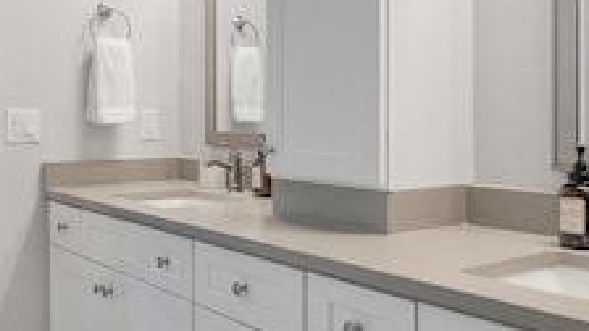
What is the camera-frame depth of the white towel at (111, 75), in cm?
283.4
